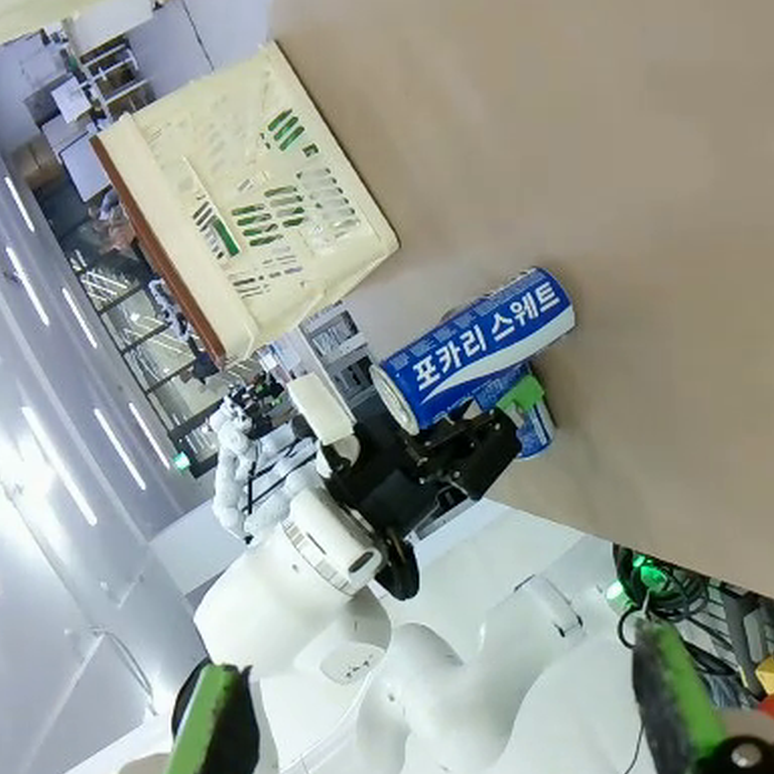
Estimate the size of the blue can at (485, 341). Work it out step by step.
Actual size ≈ 13.5 cm
Opposite edges: (388, 404), (563, 292)
Size in pixels = √((563 - 388)² + (404 - 292)²) = 208 px
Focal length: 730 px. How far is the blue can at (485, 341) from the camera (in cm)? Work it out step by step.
Distance from the camera = focal length × actual size / size in pixels = 730 × 13.5 / 208 = 47.4 cm
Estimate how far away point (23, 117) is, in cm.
540.3
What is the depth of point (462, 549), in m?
2.004
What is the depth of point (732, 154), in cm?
27.1
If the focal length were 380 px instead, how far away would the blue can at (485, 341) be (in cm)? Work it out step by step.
Distance from the camera = focal length × actual size / size in pixels = 380 × 13.5 / 208 = 24.7 cm
